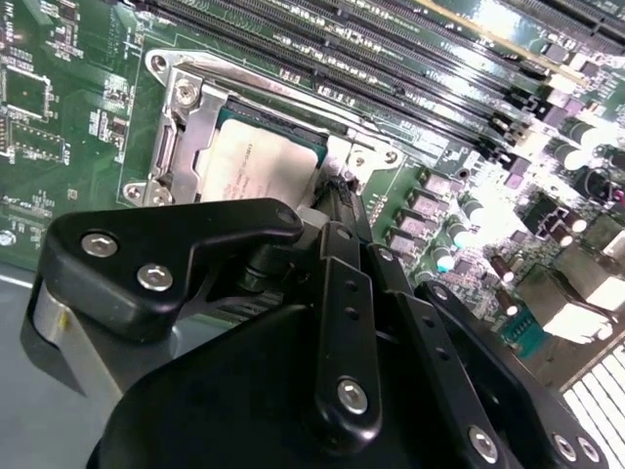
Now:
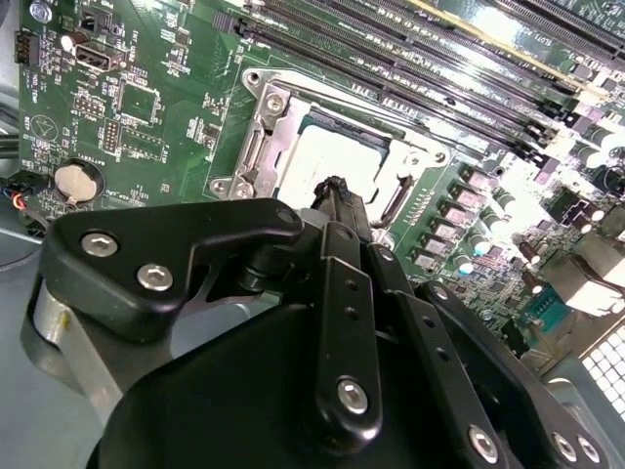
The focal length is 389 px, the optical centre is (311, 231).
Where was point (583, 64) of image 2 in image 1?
[557, 44]
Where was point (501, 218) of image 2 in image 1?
[468, 228]
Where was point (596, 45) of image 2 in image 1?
[571, 18]
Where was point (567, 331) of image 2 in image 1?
[548, 358]
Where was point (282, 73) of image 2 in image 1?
[193, 56]
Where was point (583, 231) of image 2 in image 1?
[563, 243]
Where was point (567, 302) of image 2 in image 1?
[545, 327]
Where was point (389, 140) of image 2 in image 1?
[326, 136]
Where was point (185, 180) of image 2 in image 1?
[94, 185]
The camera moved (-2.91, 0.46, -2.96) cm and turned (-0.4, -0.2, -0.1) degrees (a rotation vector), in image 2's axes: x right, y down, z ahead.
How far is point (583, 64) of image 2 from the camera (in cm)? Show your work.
Match in image 1: (557, 44)
Lens distortion: small
With the camera's turn undone = (557, 44) rotated by (0.4, 0.2, 0.1) degrees = (560, 41)
Parallax in x = 560 − 583 = -23 px
Pixels from centre = 560 − 311 = 249 px
Depth = (focal length × move right − pixels from centre × move ahead) ÷ parallax = (389 × (-2.91) − 249 × (-2.96)) ÷ (-23) = (-1131.99 − (-737.04)) ÷ (-23) = -394.95 ÷ (-23) = 17.2 cm
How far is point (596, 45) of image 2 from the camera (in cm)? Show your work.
Match in image 1: (571, 18)
Lens distortion: small
With the camera's turn undone = (571, 18) rotated by (0.4, 0.2, 0.1) degrees = (574, 14)
Parallax in y = 14 − 45 = -31 px
Pixels from centre = 14 − 231 = -217 px
Depth = (focal length × move down − pixels from centre × move ahead) ÷ parallax = (389 × 0.46 − (-217) × (-2.96)) ÷ (-31) = (178.94 − 642.32) ÷ (-31) = -463.38 ÷ (-31) = 14.9 cm
